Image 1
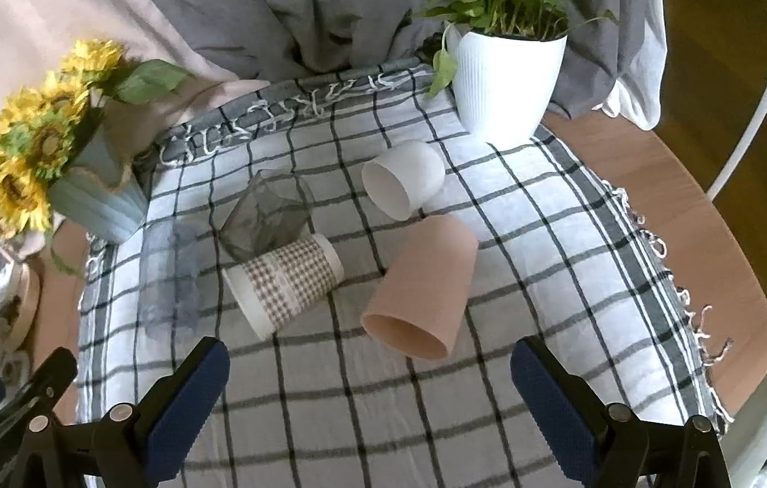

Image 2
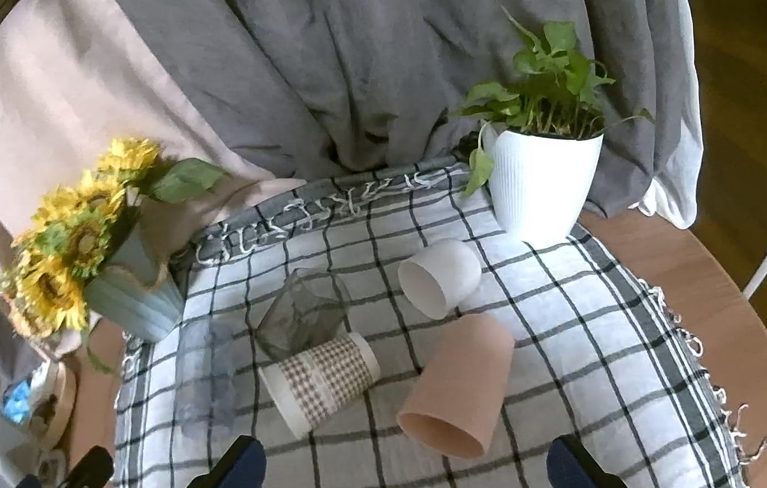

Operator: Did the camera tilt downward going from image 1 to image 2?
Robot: no
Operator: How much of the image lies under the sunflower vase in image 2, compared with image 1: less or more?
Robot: less
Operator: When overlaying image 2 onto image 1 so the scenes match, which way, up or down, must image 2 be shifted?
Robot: up
